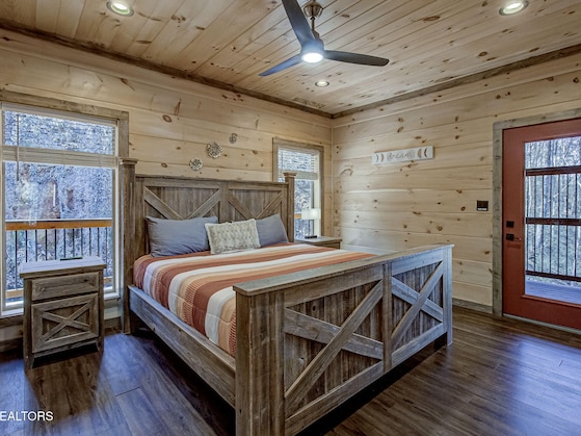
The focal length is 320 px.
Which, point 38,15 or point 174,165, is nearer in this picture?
point 38,15

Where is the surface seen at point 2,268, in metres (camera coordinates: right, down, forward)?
(-2.49, 0.44, 2.84)

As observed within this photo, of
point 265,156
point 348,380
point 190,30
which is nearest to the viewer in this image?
point 348,380

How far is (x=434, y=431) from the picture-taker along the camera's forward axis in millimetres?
1820

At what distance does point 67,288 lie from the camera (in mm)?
2644

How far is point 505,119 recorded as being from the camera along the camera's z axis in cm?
353

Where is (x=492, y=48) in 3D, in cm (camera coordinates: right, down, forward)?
(195, -164, 312)

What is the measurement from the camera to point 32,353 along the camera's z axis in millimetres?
2505

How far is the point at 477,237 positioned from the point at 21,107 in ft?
15.7

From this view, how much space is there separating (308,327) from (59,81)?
316 cm

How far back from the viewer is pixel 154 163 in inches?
142

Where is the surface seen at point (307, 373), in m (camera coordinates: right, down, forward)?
(0.09, 0.81, 1.69)

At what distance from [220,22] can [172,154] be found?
1.56 meters

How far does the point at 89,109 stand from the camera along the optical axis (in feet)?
10.3

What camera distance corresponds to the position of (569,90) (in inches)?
123

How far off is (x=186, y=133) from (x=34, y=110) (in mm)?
1397

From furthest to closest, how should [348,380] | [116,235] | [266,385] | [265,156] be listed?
[265,156], [116,235], [348,380], [266,385]

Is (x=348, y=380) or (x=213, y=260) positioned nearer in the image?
(x=348, y=380)

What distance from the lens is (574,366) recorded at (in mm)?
2499

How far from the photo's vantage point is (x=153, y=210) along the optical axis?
3450mm

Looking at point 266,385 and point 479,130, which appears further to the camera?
point 479,130

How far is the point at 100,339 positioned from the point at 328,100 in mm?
4036

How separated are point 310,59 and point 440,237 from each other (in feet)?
9.16
